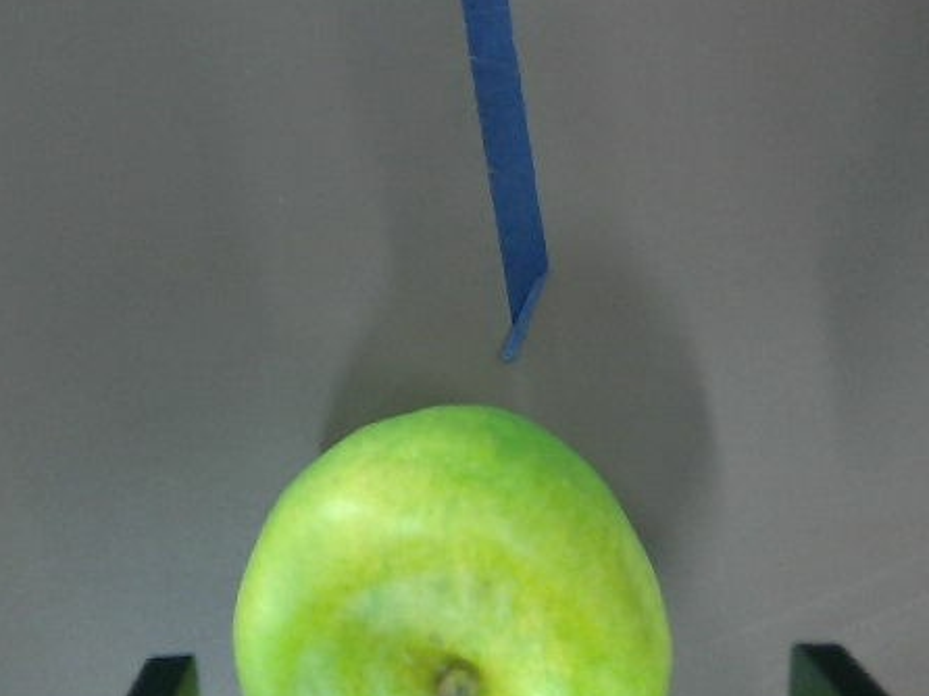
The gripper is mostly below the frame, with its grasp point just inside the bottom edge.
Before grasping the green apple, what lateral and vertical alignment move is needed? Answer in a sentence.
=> The planar move that aligns the end effector with the green apple is 0.2 in to the left and 0.2 in up.
